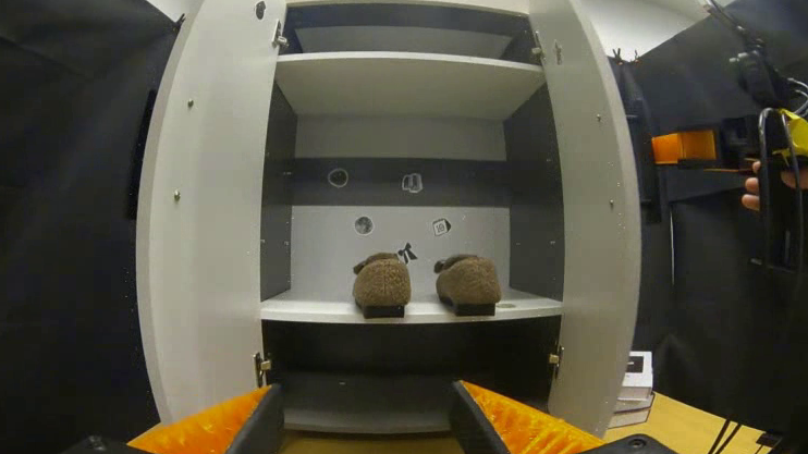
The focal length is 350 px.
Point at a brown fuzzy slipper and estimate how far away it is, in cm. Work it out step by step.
Pixel: (384, 278)
Endpoints: (354, 285), (409, 285)
Size in pixels = 409 - 354 = 55 px
Actual size ≈ 7.4 cm
Depth = focal length * actual size / size in pixels = 350 * 7.4 / 55 = 47.1 cm
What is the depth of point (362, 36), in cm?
66.1
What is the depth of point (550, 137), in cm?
54.4
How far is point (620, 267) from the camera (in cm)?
33.5
